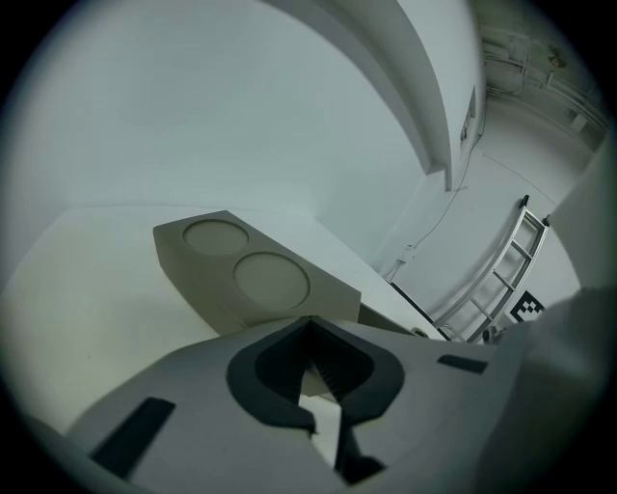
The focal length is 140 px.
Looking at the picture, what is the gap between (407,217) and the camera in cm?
113.2

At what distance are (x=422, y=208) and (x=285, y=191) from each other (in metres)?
1.298

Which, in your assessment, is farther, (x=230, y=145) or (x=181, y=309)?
(x=230, y=145)

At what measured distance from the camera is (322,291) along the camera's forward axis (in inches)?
5.59

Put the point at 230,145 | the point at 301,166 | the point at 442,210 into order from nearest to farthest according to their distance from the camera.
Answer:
the point at 230,145
the point at 301,166
the point at 442,210

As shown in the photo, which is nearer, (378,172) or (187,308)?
(187,308)

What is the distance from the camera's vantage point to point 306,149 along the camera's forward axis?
378 mm

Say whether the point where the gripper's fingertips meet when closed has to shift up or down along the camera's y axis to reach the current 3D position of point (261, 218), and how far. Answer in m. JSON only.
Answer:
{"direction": "up", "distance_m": 0.130}

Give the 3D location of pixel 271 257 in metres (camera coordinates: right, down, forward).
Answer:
(-0.040, 0.011, 0.153)

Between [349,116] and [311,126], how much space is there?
0.507 feet

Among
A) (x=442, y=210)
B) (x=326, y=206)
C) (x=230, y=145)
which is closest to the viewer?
(x=230, y=145)

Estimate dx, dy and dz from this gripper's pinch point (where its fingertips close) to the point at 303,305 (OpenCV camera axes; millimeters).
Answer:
(-13, -1, 16)

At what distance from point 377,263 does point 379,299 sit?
1151 mm

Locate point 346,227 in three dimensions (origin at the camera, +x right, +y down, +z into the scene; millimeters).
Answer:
(195, -101, 728)

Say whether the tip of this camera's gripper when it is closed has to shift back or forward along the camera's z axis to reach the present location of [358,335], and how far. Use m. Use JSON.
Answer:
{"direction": "back", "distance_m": 0.032}

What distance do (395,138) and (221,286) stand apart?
844 millimetres

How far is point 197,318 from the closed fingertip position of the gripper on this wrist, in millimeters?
142

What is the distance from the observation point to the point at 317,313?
0.124m

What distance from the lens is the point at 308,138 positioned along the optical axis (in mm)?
362

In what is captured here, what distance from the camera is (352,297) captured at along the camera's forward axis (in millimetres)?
148

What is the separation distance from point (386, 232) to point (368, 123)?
2.787ft

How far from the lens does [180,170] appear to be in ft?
0.789

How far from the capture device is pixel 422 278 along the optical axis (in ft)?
4.369

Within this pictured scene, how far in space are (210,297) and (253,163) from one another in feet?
1.128

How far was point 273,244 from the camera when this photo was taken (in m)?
0.168

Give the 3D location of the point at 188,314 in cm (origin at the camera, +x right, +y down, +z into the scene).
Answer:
(-14.0, 7.9, 13.3)

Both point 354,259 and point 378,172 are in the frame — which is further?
point 378,172
